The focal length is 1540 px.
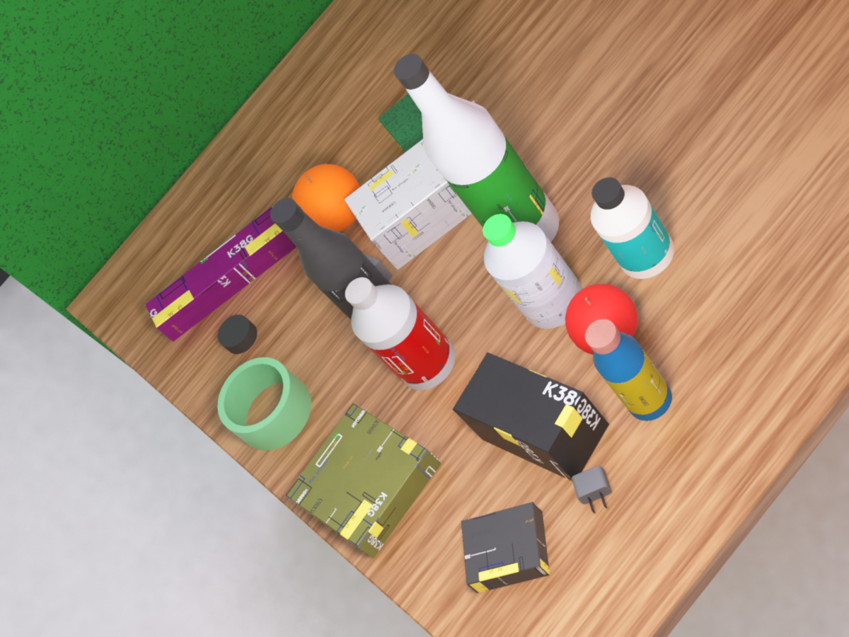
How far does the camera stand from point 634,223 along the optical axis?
1.527 metres

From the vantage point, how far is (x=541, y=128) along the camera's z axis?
1760 mm

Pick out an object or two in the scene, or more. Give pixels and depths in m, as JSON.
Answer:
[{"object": "box", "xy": [219, 276], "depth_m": 1.819}]

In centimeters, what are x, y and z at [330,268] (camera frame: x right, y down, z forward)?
(-9.8, -5.2, 159.7)

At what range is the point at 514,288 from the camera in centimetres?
155.6

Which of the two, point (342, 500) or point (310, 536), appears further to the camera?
point (310, 536)

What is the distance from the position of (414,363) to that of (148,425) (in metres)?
1.160

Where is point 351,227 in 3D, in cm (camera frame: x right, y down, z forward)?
(-8.7, -10.7, 181.7)

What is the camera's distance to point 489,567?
4.877ft

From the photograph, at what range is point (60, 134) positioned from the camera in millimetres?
1874

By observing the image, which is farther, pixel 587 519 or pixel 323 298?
pixel 323 298

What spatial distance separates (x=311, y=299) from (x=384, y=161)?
0.194 metres

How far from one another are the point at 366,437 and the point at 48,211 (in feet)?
1.856

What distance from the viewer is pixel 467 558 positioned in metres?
1.502

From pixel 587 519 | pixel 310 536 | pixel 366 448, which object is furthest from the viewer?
pixel 310 536

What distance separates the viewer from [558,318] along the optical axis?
160.8 cm

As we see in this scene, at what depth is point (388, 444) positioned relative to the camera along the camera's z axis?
1.599 m

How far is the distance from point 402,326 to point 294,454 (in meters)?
0.225
